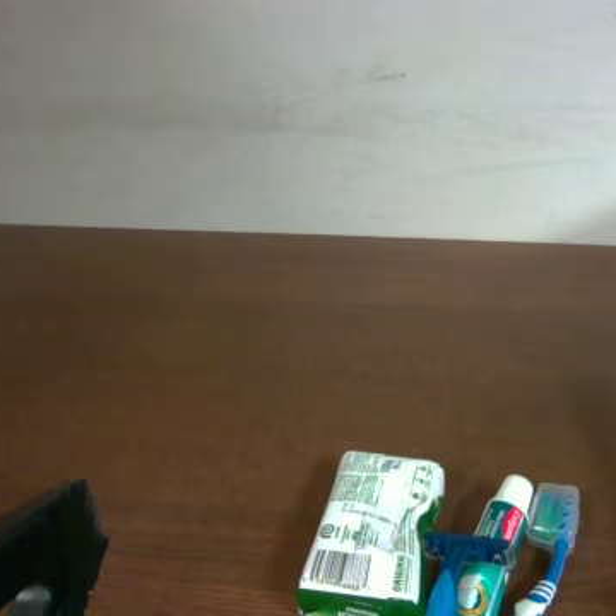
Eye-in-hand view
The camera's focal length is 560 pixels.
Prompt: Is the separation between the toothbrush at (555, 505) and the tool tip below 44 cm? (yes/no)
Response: Yes.

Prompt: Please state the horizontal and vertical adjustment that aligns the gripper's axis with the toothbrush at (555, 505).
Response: Right by 9.6 cm, then down by 14.6 cm.

